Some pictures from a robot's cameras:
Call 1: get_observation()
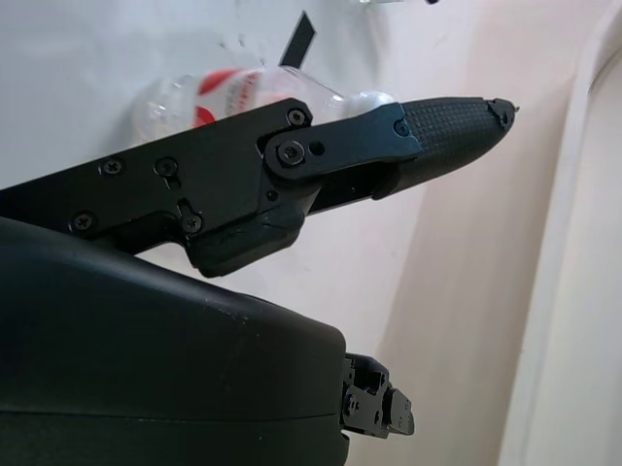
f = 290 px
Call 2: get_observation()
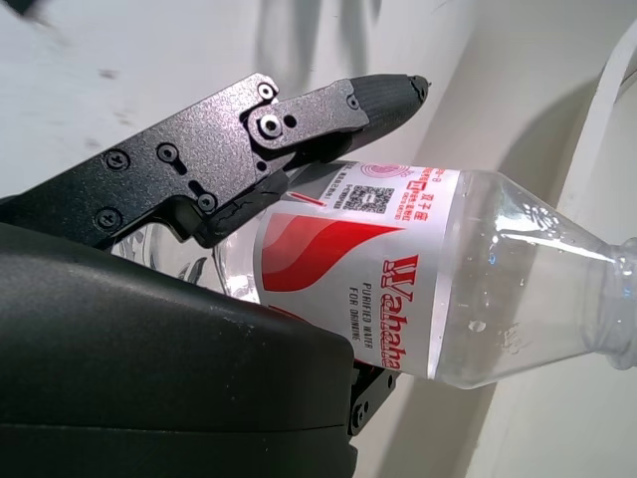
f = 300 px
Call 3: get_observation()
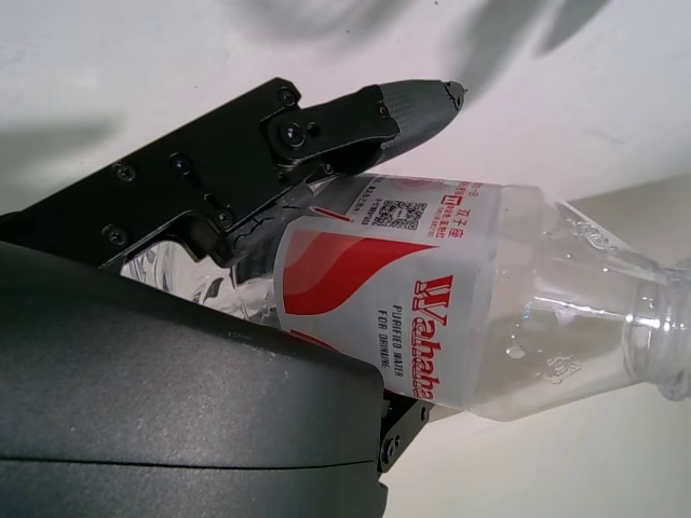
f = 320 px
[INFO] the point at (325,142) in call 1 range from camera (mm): 72
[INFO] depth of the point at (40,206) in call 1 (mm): 58
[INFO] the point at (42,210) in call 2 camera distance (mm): 60
